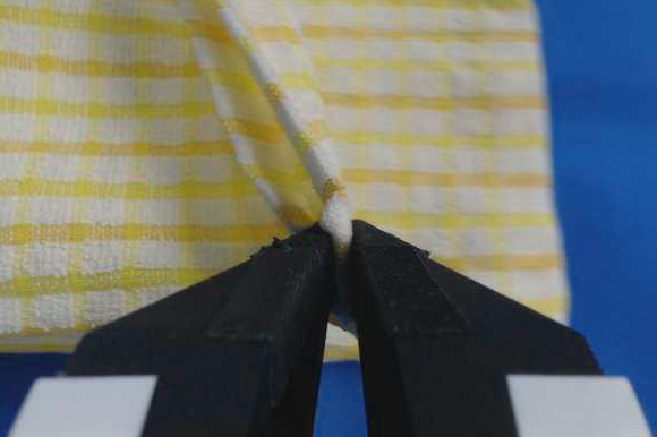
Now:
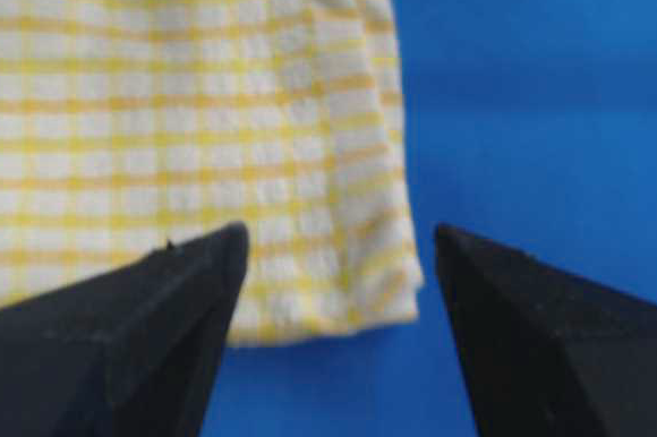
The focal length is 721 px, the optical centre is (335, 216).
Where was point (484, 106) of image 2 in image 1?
[629, 130]
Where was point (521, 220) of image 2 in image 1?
out of view
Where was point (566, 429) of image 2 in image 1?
on the gripper
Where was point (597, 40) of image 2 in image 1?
out of view
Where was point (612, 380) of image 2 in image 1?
on the gripper
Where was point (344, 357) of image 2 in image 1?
hidden
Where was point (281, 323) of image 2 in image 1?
hidden
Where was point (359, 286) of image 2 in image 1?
hidden
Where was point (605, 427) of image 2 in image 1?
on the gripper
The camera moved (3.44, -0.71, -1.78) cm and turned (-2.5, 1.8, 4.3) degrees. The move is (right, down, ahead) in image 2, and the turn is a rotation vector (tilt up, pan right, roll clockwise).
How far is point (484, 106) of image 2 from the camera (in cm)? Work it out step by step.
In image 1: (629, 130)
Lens distortion: small
With the camera's turn undone = (629, 130) rotated by (2.5, -1.8, -4.3) degrees = (596, 78)
Parallax in x = 596 - 484 = 112 px
Pixels from centre = 596 - 335 = 261 px
Depth = (focal length × move right - pixels from centre × move ahead) / parallax = (721 × 3.44 - 261 × (-1.78)) / 112 = (2480.24 - (-464.58)) / 112 = 2944.82 / 112 = 26.3 cm
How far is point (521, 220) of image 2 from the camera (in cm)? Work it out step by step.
In image 1: out of view, so can't triangulate
Depth ≈ 25.3 cm
